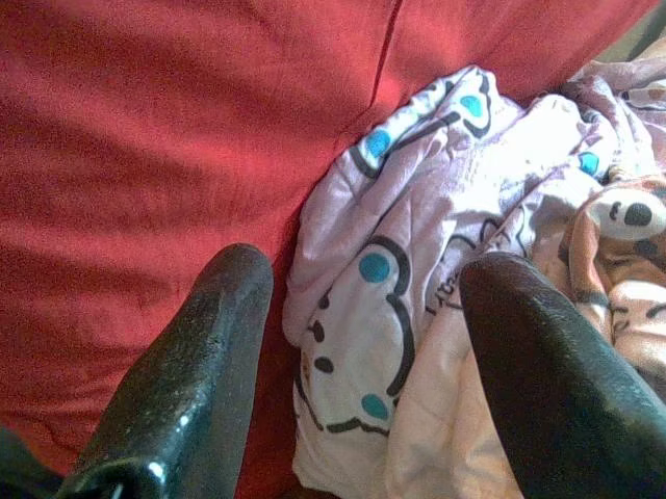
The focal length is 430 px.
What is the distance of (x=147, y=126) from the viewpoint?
0.17 meters

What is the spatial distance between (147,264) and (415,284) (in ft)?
0.70

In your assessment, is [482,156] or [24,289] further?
[482,156]

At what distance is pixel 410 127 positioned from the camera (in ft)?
1.25

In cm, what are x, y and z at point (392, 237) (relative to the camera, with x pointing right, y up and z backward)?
(5.4, 0.8, -36.5)

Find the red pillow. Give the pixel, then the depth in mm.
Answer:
(157, 157), 189 mm

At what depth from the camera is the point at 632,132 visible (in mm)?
573

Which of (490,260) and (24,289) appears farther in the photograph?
(24,289)

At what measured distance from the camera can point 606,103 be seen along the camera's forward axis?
57.2 cm

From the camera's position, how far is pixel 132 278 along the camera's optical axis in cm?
24.5

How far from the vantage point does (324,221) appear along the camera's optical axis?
0.38m

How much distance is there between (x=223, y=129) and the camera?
204 mm

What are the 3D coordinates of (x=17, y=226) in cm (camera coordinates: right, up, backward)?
(-13.0, 0.9, -17.5)

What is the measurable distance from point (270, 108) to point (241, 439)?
177mm

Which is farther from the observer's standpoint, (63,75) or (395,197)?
(395,197)

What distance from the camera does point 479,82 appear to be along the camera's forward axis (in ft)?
1.38

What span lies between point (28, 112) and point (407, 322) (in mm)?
296

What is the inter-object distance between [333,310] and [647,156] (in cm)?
47.3
